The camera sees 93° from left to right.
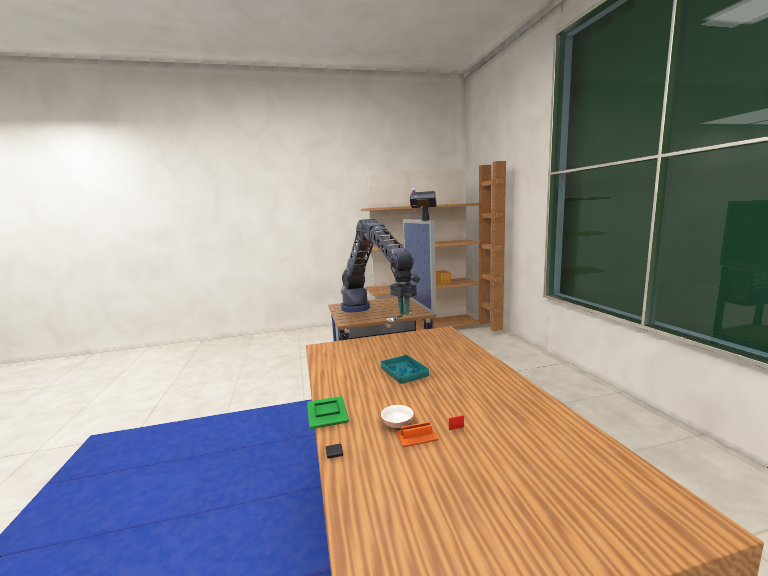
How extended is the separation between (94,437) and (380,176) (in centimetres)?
354.1

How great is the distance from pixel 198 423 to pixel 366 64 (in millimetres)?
4168

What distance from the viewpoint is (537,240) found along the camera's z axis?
12.217 feet

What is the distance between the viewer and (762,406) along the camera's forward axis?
2007 millimetres

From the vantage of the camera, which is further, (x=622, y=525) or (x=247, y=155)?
(x=247, y=155)

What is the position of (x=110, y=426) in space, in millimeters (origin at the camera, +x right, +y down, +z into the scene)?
(-2065, 1046, 2757)

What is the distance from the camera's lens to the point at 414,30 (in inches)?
140.56

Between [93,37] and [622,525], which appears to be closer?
[622,525]

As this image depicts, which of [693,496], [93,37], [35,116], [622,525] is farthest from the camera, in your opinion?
[35,116]

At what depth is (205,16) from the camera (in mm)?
3141

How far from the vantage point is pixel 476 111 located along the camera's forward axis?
4640mm

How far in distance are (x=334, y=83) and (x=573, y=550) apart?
15.979 feet

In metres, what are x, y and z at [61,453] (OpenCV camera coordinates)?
(-2.171, 1.114, 2.458)

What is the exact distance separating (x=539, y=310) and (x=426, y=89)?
313.4 cm

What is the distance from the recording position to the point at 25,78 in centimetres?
373.2

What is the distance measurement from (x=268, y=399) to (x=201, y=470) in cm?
88.9

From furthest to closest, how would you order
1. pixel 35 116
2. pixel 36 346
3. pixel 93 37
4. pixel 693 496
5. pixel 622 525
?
pixel 36 346
pixel 35 116
pixel 93 37
pixel 693 496
pixel 622 525

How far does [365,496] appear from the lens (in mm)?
955

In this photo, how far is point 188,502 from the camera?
6.354ft

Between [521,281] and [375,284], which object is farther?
[375,284]

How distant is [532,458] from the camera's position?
41.96 inches

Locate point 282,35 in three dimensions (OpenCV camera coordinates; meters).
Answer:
(-0.983, -2.446, 3.538)

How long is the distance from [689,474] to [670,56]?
246.0 centimetres
